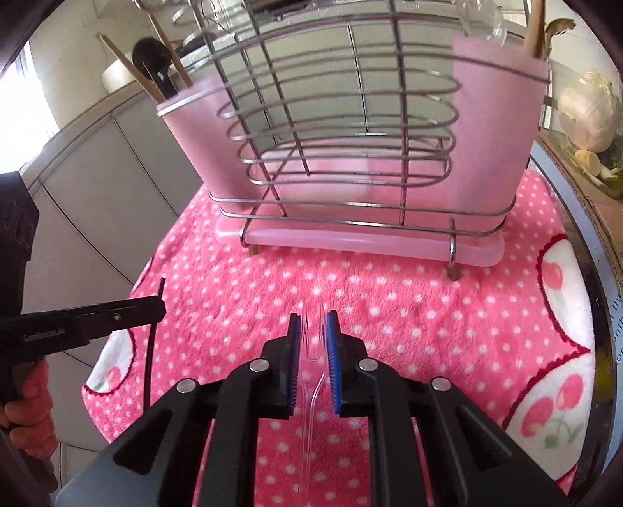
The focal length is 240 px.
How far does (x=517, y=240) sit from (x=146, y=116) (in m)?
1.12

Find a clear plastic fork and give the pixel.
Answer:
(314, 351)

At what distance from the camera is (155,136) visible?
0.73 metres

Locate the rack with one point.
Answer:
[351,156]

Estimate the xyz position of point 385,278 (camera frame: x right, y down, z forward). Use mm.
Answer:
(59, 17, 188)

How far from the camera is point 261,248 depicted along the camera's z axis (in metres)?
0.24

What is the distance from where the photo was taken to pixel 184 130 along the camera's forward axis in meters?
0.14

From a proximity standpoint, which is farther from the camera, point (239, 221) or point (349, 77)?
point (349, 77)

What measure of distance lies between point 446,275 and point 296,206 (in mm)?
139

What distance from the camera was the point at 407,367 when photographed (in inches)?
5.54

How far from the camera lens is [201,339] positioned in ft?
0.62

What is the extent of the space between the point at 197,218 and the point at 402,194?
26.1 centimetres

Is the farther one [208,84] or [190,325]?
[190,325]

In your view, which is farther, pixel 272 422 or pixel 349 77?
pixel 349 77

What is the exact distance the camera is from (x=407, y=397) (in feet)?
0.21

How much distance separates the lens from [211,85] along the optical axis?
0.13 meters

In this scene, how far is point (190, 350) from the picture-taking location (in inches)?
7.26

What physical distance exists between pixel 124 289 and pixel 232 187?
2.618 ft

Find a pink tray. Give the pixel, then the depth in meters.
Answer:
(362, 242), 0.173 meters

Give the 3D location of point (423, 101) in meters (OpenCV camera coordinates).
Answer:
(0.399, -0.558, 0.662)
